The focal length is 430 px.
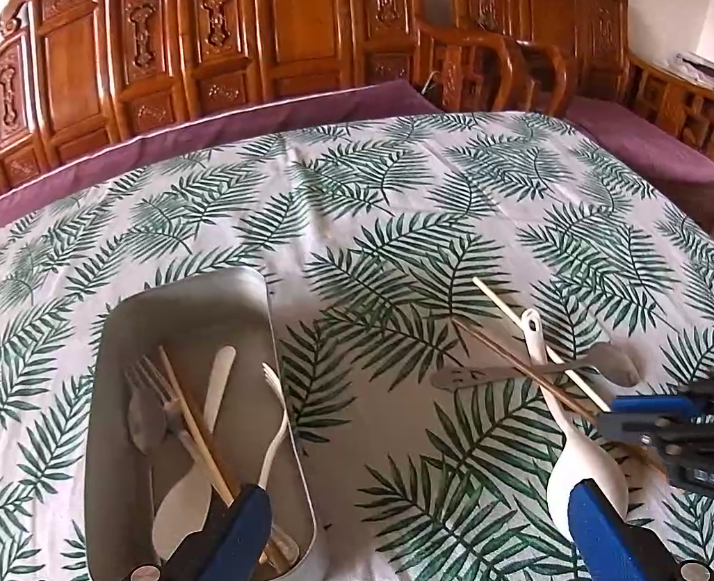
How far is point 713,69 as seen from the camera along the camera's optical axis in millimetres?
1161

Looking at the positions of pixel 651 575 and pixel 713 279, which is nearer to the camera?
pixel 651 575

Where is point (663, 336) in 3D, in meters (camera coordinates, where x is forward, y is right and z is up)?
(0.302, 0.265, -0.029)

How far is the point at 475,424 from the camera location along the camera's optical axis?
10.00 inches

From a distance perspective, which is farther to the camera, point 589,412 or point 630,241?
point 630,241

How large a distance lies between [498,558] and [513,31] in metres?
1.49

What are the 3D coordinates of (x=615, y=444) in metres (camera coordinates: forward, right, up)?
(0.232, 0.171, -0.097)

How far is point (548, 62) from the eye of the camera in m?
0.79

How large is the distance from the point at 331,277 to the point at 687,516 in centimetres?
33.0

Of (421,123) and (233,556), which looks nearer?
(233,556)

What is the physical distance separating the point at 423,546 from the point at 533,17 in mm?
1544

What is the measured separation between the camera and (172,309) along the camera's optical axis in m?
0.30

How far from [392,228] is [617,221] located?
273mm

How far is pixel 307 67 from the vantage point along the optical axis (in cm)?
115.0

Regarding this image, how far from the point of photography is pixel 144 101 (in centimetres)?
108.0

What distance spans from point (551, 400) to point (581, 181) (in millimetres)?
381

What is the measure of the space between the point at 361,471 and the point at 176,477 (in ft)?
0.39

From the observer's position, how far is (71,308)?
37.0cm

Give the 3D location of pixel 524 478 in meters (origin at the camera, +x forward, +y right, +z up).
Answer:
(0.223, 0.099, -0.110)

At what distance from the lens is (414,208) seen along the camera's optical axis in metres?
0.45

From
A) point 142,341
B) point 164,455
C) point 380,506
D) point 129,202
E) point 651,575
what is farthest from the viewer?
point 129,202

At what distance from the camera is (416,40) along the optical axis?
1.14 meters

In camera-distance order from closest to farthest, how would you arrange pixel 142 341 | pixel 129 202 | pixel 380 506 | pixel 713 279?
pixel 380 506, pixel 142 341, pixel 713 279, pixel 129 202
